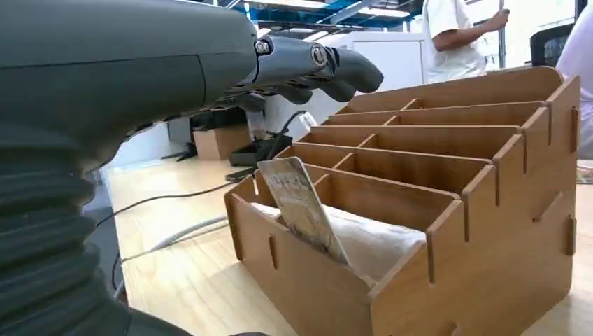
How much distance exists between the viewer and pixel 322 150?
0.809 ft

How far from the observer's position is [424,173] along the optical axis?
0.163 metres

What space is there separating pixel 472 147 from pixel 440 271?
2.98 inches

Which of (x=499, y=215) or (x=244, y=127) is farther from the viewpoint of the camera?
(x=244, y=127)

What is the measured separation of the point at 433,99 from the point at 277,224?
0.144 m

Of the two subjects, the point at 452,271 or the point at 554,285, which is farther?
the point at 554,285

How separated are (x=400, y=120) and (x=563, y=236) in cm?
11.9

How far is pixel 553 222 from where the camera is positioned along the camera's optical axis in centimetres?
15.7

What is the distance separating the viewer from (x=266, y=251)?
0.208 meters

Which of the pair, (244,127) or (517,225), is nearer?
(517,225)

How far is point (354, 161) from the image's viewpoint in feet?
0.699

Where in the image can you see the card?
[302,207]

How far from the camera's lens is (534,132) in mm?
136

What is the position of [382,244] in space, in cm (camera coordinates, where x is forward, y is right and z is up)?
(13.9, 3.6, -3.3)

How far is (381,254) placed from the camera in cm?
13.8

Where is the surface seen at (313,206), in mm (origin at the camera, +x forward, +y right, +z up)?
(127, 4, -14)

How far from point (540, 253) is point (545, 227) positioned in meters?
0.015

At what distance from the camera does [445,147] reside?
17.2cm
